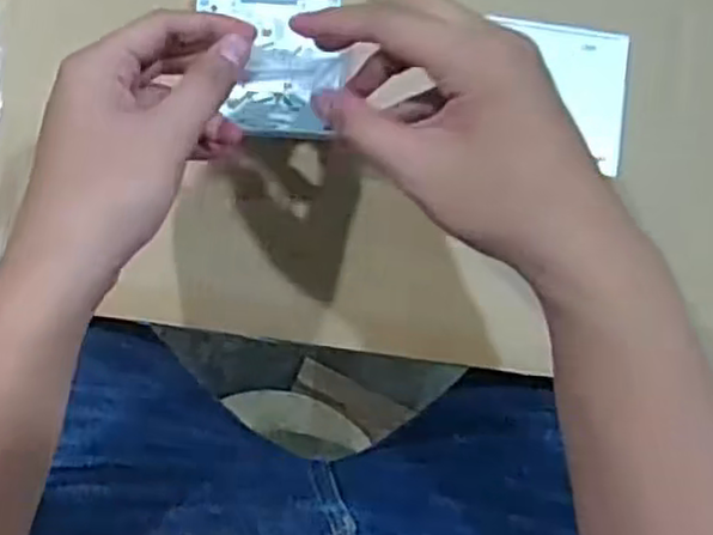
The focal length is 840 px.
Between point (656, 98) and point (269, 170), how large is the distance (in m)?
0.25

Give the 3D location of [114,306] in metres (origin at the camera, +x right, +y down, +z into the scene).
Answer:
(-0.138, 0.022, 0.469)

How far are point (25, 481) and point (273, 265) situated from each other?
0.633ft

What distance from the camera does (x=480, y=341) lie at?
0.49 metres

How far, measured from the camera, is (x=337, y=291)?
1.615 feet

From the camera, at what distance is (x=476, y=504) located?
1.569ft

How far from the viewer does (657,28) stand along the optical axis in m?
0.55

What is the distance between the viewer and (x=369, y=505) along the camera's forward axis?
0.45 meters

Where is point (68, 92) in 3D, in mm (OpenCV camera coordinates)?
(-126, -76, 349)

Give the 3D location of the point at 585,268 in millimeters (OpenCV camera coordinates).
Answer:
(84, -2, 342)

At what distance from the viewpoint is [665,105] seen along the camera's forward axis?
547 mm

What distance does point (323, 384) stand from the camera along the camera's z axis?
1186mm

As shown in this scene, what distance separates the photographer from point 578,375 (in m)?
0.37

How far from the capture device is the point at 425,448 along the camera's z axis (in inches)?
19.88
